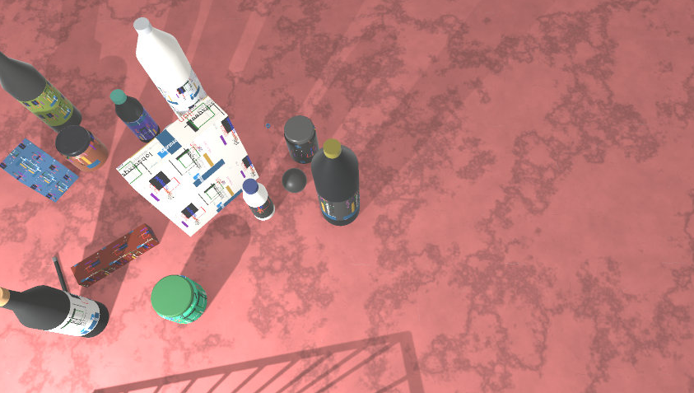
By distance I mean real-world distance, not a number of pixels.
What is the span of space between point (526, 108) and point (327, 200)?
57.1cm

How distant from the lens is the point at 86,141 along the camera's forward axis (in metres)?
1.116

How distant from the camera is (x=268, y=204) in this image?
108.0 centimetres

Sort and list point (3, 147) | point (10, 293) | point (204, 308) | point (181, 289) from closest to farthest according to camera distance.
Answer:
point (10, 293) < point (181, 289) < point (204, 308) < point (3, 147)

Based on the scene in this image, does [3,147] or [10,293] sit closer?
[10,293]

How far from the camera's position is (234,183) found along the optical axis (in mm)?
1102

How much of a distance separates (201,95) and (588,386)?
1.036 metres

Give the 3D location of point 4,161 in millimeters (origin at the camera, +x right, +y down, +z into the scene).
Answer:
(-723, -75, 1058)

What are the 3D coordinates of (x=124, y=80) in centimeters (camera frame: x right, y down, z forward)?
(-56.9, -29.7, 128.1)

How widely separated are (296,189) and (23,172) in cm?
56.9

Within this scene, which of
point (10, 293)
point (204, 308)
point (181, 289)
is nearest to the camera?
point (10, 293)

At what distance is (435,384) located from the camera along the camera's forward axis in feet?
3.282

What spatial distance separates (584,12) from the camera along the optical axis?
130.6cm

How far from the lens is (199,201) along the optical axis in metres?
1.045

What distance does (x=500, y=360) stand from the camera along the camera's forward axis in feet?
3.320

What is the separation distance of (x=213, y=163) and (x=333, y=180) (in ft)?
0.836

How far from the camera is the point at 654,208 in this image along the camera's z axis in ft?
3.650

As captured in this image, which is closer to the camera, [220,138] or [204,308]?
[220,138]

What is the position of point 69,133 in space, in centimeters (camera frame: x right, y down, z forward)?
(-62.2, -14.2, 112.3)

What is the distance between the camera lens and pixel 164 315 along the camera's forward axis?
0.973 m

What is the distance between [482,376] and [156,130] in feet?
3.000

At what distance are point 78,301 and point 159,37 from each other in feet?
1.759
